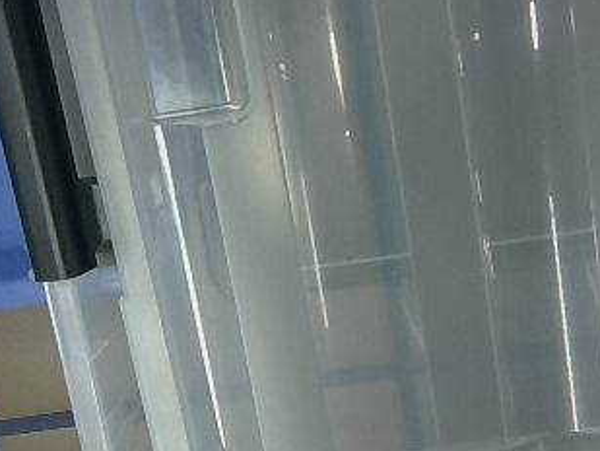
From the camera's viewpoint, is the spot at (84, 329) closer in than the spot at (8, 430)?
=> Yes
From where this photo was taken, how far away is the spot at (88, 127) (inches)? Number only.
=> 11.5
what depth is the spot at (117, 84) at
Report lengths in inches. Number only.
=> 11.4
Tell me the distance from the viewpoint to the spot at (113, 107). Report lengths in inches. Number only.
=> 11.5
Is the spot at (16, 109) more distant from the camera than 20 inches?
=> No
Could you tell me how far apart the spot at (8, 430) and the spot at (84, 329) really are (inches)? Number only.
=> 9.2
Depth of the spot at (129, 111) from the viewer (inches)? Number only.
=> 11.6
